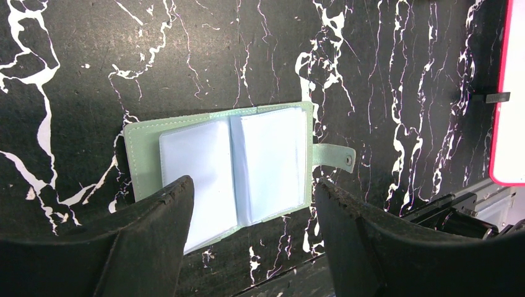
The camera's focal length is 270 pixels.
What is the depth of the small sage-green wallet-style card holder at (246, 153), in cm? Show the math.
Physical size ≈ 18.2 cm
Opposite edges: (134, 192), (354, 155)
Size in pixels = sqrt((354 - 134)^2 + (192 - 155)^2) = 223 px
Depth = focal length * physical size / size in pixels = 270 * 18.2 / 223 = 22.0 cm
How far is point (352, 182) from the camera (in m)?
0.302
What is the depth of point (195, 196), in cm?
19.8
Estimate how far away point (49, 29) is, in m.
0.146
